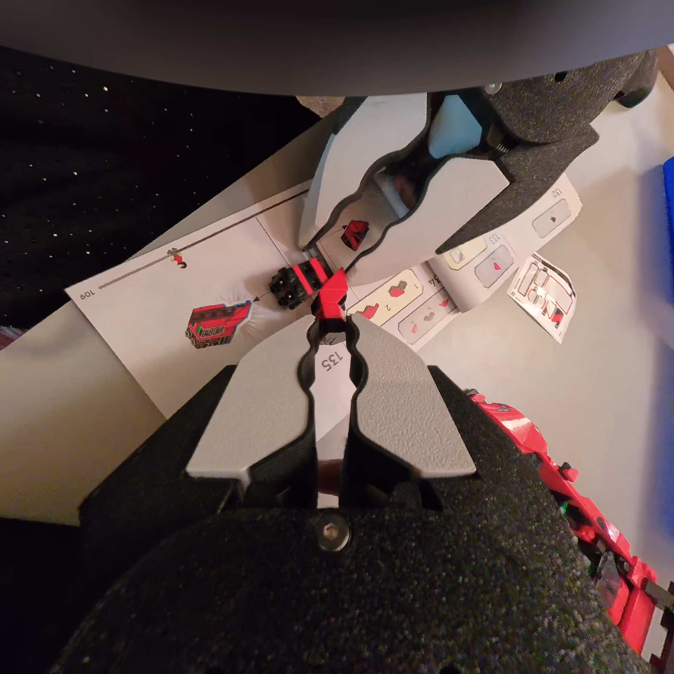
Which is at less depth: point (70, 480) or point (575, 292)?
point (70, 480)
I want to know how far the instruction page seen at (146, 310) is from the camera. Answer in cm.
13
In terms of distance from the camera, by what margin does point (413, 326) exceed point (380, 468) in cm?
12
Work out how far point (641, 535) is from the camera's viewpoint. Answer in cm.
23
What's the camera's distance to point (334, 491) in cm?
14
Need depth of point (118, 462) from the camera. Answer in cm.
12
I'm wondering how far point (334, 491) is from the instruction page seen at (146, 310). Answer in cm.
13
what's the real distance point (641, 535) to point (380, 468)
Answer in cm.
31
